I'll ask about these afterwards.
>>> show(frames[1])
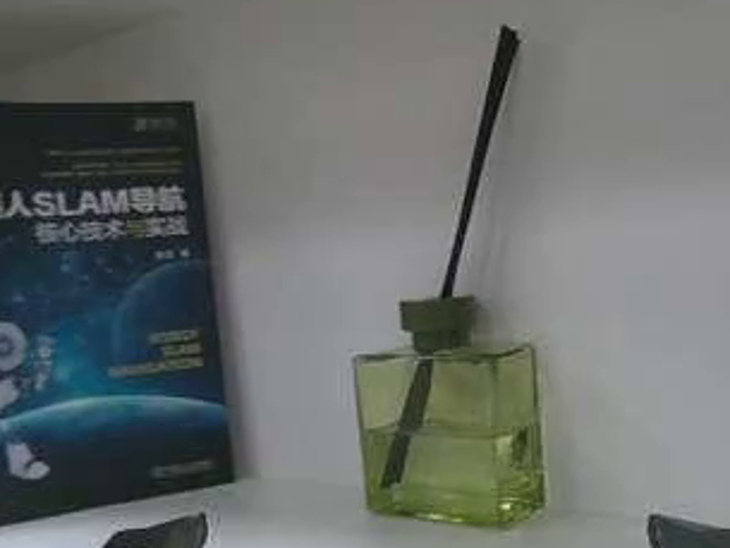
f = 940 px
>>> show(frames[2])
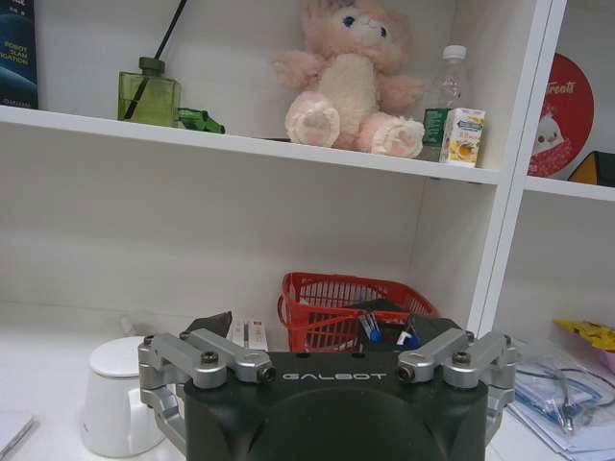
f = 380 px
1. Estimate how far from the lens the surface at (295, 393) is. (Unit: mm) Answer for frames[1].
about 605 mm
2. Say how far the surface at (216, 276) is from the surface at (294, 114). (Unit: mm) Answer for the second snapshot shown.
about 368 mm
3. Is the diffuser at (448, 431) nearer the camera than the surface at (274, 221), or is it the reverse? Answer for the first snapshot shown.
the diffuser at (448, 431)
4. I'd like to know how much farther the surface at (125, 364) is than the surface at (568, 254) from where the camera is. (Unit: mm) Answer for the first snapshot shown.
about 125 mm
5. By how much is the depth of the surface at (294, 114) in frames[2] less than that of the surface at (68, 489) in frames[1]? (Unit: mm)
80 mm
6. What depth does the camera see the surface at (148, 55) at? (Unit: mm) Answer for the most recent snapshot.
about 643 mm
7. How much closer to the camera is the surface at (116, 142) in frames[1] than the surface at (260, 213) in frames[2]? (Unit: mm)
97 mm
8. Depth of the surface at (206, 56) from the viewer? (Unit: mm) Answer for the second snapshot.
about 652 mm
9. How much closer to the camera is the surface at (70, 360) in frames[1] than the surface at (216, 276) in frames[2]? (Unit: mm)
141 mm
